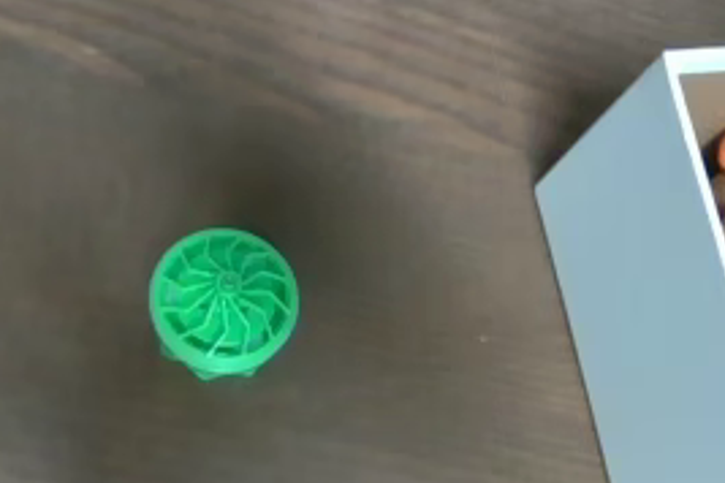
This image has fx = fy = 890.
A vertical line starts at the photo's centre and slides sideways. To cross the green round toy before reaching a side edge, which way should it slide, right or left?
left
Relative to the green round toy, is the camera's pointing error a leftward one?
no
